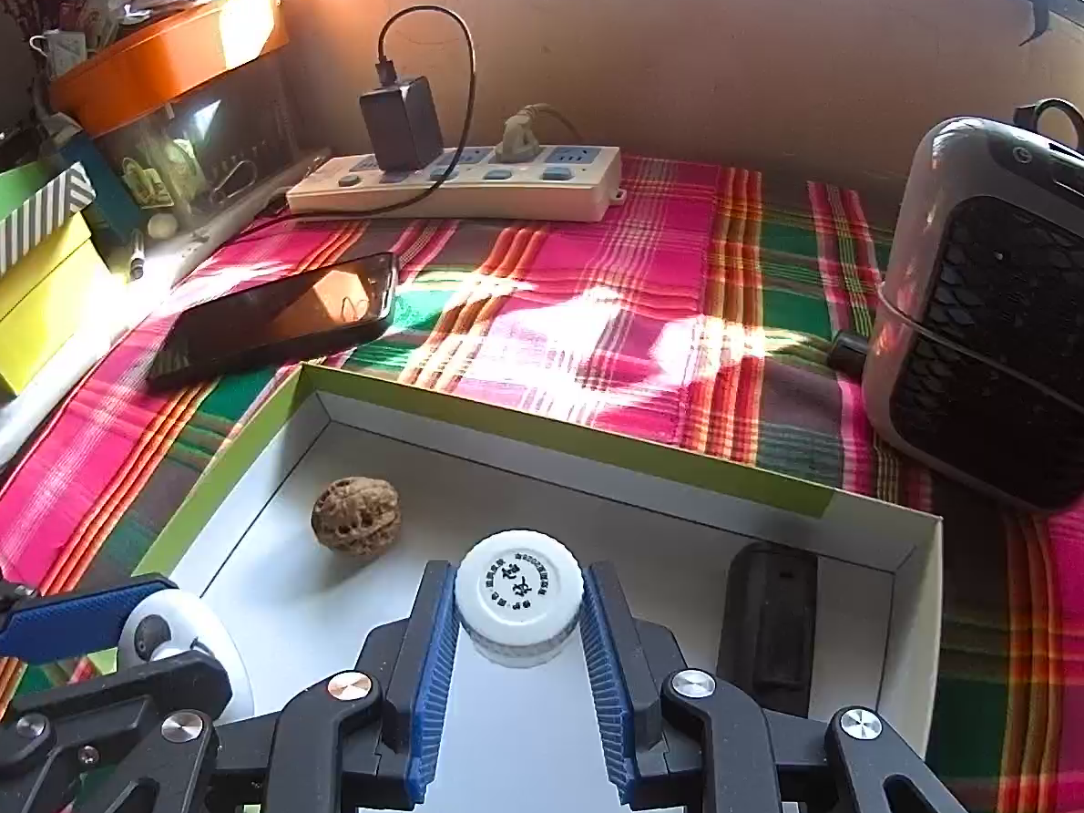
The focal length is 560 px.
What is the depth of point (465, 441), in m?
0.205
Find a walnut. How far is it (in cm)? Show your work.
Position in the image: (358, 510)
Edges: (311, 516), (400, 516)
Apparent span = 400 - 311 = 89 px
Real span: about 3.0 cm
Depth = focal length * real span / apparent span = 560 * 3.0 / 89 = 18.9 cm
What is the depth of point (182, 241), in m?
0.449
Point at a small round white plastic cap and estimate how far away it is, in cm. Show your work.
Position in the image: (519, 584)
Edges: (519, 530), (519, 665)
Apparent span = 665 - 530 = 135 px
Real span: about 2.8 cm
Depth = focal length * real span / apparent span = 560 * 2.8 / 135 = 11.6 cm
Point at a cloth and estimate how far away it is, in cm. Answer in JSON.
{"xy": [620, 321], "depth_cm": 25.9}
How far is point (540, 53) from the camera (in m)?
0.394
